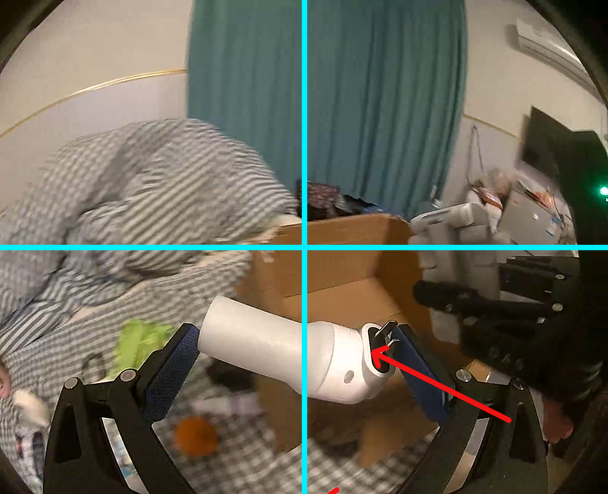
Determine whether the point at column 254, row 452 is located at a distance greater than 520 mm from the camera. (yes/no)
no
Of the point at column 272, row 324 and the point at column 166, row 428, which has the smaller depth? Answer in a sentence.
The point at column 272, row 324 is nearer.
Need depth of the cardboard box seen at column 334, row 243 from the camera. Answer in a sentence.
It's about 390 mm away.
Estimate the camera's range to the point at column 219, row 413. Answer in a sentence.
The point at column 219, row 413 sits about 255 mm away.
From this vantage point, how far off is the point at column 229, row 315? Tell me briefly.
About 102 mm.
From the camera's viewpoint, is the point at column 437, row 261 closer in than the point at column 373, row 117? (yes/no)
yes
